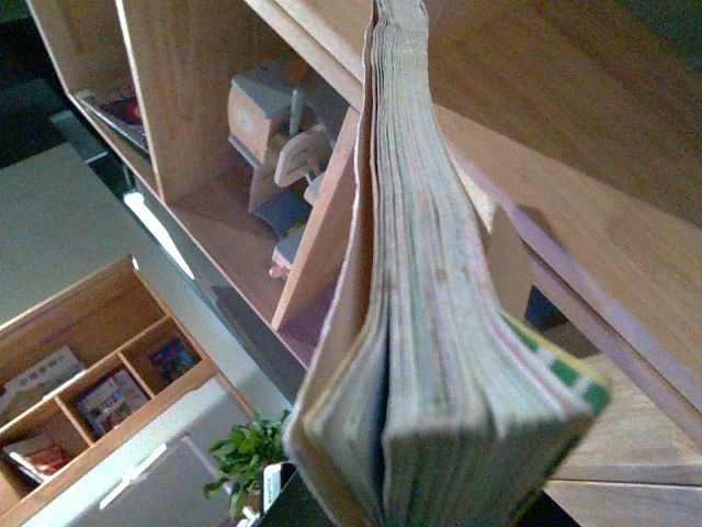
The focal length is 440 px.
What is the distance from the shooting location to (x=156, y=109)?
1.986ft

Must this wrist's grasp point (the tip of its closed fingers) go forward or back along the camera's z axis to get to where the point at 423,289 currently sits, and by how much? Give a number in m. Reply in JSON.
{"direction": "back", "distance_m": 0.041}

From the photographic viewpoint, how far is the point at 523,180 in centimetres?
26.8

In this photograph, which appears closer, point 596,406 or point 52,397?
point 596,406

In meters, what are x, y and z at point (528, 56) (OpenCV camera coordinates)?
(0.132, -0.158, 0.323)

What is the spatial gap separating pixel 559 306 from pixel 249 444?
1340 mm

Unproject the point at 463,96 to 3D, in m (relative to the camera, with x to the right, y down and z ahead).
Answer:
(0.073, -0.113, 0.285)

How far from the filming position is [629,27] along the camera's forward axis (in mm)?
388

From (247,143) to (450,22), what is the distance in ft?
1.134

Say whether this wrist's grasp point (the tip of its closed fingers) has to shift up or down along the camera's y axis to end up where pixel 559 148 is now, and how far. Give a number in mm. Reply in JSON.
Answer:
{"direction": "up", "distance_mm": 102}

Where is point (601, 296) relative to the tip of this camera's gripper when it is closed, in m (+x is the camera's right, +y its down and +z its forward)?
(0.138, -0.006, 0.152)

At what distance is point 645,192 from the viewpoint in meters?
0.296

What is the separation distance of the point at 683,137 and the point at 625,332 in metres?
0.191

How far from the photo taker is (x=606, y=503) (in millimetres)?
369

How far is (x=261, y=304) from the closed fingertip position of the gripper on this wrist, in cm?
71.9

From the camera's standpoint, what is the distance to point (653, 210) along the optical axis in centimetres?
29.0

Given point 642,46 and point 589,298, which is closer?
point 589,298

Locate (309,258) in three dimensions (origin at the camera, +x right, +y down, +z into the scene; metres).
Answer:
(-0.049, -0.011, 0.517)

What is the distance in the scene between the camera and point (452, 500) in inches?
2.09

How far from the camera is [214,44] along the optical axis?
577 millimetres

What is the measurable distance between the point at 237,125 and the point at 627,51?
432 millimetres

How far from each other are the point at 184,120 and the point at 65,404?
1.404 meters

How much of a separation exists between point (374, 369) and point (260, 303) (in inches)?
30.04

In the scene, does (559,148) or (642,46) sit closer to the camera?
(559,148)

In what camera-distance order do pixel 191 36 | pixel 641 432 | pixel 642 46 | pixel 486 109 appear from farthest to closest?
pixel 191 36
pixel 642 46
pixel 641 432
pixel 486 109

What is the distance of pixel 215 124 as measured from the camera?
72.4cm

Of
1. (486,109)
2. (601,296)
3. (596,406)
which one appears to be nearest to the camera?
(596,406)
